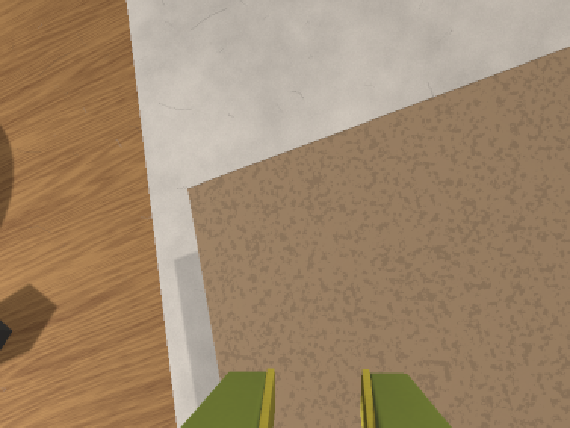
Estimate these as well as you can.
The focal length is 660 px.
From where the picture was taken, the spot at pixel column 283, row 292 is about 269 millimeters away.
From where the picture was taken, the spot at pixel column 514, row 197 is about 242 millimeters away.
From where the picture was taken, the box at column 514, row 313 is about 233 millimeters away.
From where the picture was taken, the spot at pixel column 106, row 300 is about 399 millimeters away.
From where the picture was taken, the spot at pixel column 259, row 381 is about 110 millimeters away.
From where the picture was taken, the spot at pixel column 130, row 325 is about 388 millimeters away.
